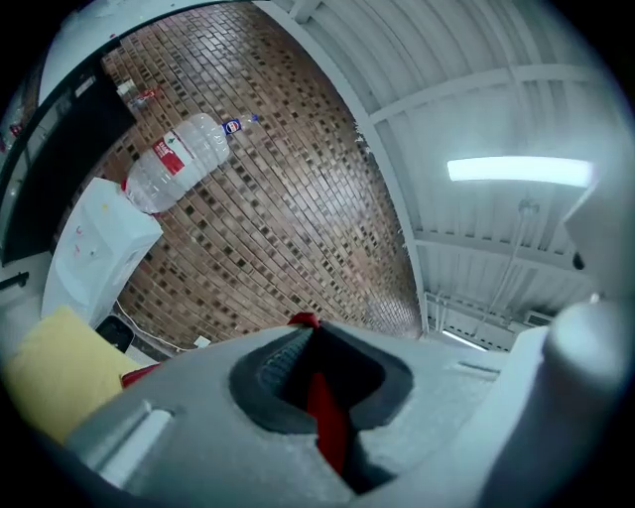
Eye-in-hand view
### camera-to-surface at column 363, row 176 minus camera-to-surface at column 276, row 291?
0.25 m

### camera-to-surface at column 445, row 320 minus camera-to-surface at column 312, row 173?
2.17 m

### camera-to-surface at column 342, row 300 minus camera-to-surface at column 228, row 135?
0.73 m

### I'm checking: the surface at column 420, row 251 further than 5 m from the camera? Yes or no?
no

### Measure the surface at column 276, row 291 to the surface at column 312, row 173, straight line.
0.90 m

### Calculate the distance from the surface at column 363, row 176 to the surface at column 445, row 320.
4.53 m

